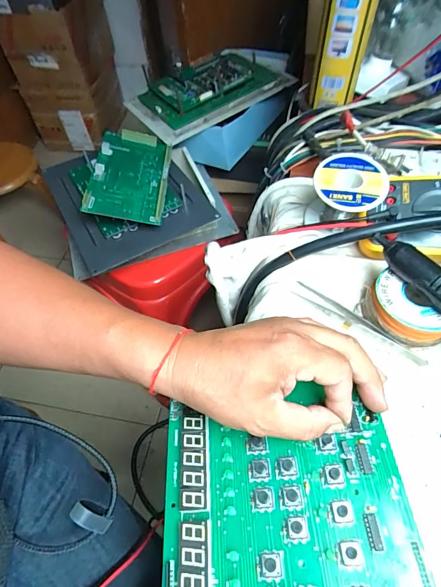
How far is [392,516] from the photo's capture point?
225mm

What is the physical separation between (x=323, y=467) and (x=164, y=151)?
1.854 ft

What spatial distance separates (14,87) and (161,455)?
1336 millimetres

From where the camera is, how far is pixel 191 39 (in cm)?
107.9

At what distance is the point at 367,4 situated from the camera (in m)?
0.442

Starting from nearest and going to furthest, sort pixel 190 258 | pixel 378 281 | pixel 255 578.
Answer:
pixel 255 578 → pixel 378 281 → pixel 190 258

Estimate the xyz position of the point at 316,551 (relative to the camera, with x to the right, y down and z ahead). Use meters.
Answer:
(0.059, 0.159, 0.220)

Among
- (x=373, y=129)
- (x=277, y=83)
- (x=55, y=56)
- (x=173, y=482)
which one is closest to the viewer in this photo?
(x=173, y=482)

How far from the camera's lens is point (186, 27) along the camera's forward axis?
105.3cm

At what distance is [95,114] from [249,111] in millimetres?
904

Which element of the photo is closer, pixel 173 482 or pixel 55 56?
pixel 173 482

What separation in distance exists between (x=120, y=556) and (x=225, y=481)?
18.1 centimetres

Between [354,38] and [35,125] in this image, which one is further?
[35,125]

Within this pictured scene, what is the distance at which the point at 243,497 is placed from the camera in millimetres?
245

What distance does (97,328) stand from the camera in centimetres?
25.7

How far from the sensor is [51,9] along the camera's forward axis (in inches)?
43.46

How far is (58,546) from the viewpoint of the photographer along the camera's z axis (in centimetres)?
32.7

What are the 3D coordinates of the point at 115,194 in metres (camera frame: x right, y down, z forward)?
(-0.163, -0.154, 0.557)

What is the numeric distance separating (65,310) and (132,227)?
1.137ft

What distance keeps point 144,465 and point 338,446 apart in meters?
0.738

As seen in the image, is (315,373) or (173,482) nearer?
(315,373)

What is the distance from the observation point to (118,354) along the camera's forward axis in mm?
251

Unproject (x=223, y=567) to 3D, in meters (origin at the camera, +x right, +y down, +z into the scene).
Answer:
(0.002, 0.171, 0.223)
